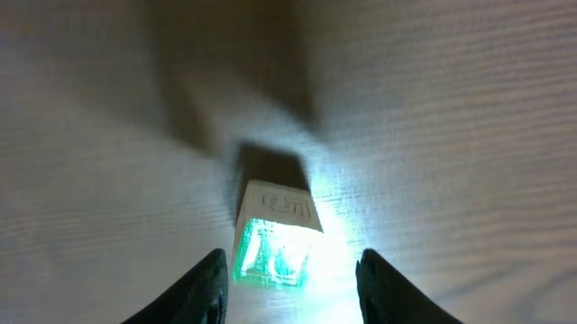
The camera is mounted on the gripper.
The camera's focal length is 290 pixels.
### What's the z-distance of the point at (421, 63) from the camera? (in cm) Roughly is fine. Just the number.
12

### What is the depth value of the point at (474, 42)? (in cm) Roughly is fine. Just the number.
12

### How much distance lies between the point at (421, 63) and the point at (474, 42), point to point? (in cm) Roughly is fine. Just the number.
2

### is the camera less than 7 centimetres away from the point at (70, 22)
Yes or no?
no

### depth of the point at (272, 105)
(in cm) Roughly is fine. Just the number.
12

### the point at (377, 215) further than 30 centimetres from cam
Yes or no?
no

